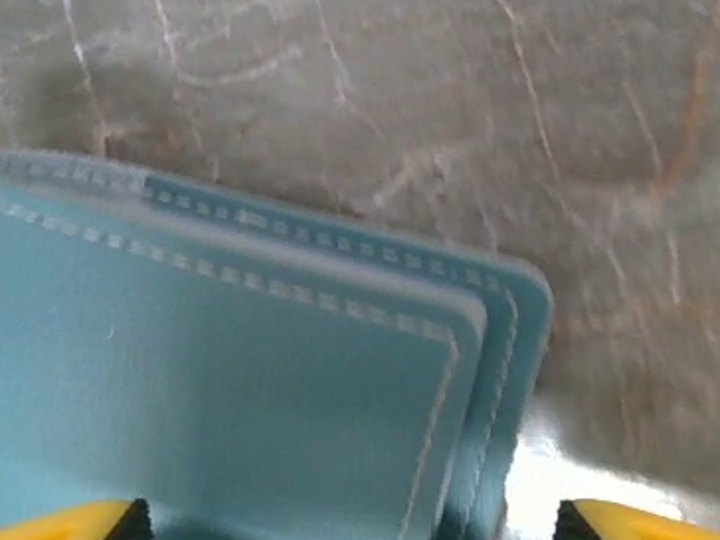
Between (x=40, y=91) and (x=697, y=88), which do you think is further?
(x=40, y=91)

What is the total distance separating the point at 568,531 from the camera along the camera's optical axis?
9.3 centimetres

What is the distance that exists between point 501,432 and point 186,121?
2.35 inches

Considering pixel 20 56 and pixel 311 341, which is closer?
pixel 311 341

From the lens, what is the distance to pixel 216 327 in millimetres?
93

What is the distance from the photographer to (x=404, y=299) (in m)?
0.089

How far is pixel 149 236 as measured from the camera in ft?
0.306

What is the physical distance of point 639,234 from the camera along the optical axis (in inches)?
3.77

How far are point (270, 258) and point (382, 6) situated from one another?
35 mm

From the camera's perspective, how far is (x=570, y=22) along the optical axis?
0.091m

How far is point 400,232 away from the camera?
10.4cm

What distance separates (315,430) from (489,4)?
0.182 feet

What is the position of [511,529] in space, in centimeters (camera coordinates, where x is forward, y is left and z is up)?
(11.2, -2.2, -3.7)

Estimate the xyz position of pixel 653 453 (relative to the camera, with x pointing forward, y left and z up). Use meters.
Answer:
(0.103, -0.039, -0.024)

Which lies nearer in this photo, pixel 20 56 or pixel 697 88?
pixel 697 88

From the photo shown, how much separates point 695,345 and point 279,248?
0.053m

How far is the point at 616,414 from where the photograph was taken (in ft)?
0.338

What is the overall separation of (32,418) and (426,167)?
6.2cm

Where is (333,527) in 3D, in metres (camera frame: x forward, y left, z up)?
(0.096, 0.003, -0.032)

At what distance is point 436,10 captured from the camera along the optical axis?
3.72 inches
